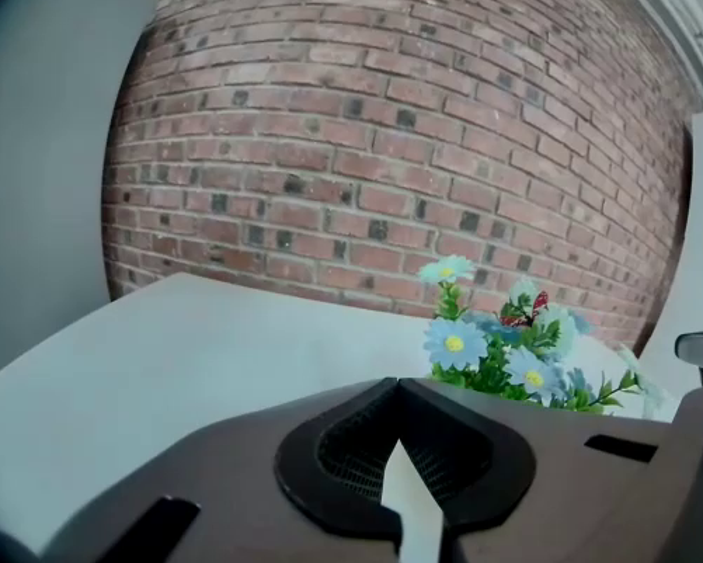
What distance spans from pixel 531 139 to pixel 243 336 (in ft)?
2.293

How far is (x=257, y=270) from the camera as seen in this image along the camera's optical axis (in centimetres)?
47.7

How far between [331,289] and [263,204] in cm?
23.5

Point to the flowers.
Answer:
(505, 347)

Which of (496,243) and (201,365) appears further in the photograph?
(496,243)

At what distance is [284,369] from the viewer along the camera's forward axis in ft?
0.910

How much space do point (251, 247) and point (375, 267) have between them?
10.90 inches

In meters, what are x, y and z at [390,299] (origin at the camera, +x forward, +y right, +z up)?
(0.473, 0.088, -0.042)

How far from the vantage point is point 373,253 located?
44.2cm

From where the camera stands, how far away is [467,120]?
1.077 feet

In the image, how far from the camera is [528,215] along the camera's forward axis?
0.376 metres

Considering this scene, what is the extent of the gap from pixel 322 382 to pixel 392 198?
34.9 cm

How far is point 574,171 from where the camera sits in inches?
12.49

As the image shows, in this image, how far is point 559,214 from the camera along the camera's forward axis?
36.1 cm

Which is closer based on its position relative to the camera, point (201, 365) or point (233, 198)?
point (201, 365)

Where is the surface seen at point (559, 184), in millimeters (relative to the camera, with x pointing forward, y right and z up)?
(338, 496, 241)

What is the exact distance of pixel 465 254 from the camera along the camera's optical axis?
42.4 cm
